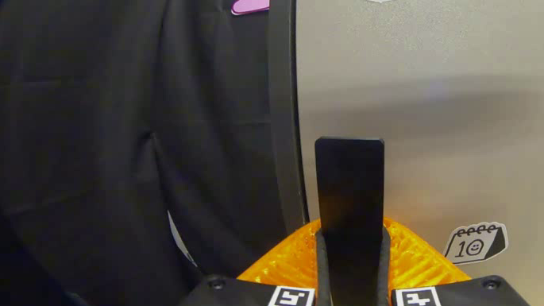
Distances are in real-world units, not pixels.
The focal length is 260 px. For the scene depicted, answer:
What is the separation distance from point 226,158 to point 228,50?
0.373 metres

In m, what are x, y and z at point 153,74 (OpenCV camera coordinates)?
(-0.427, -0.270, 0.770)

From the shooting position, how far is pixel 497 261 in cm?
10.8

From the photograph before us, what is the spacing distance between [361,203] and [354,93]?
0.216 ft

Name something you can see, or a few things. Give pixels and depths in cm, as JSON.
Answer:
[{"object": "dark handle", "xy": [349, 218], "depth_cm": 10.2}, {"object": "closed cabinet door", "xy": [480, 99], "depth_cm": 9.2}]

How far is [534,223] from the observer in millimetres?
89

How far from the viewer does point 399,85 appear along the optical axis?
4.40 inches

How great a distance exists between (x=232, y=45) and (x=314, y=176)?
71.0 centimetres

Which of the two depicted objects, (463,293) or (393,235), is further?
(393,235)

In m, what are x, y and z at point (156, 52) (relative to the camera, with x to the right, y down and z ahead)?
(-0.429, -0.352, 0.757)

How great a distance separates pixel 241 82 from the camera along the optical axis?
2.416 ft

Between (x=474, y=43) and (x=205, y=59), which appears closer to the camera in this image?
(x=474, y=43)

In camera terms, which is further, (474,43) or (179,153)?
(179,153)

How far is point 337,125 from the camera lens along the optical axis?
0.438 ft

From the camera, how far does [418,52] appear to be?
102 millimetres

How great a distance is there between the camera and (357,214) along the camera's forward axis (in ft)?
0.328

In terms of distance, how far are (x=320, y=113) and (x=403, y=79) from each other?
1.96 inches

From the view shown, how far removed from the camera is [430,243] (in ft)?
0.419
